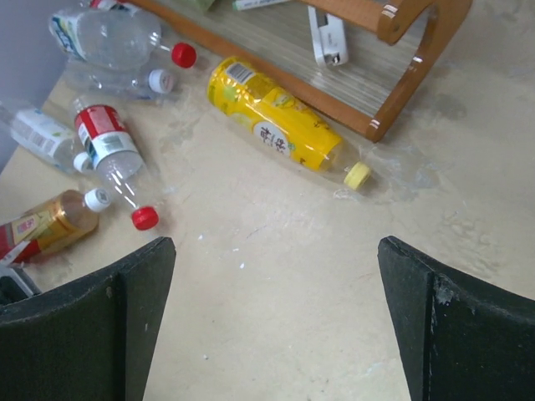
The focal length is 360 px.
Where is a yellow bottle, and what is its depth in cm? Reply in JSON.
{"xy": [247, 95], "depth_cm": 40.9}
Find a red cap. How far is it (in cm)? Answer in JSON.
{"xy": [145, 217], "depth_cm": 46.0}
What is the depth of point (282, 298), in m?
0.43
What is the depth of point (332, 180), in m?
0.43
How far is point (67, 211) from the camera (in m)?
0.49
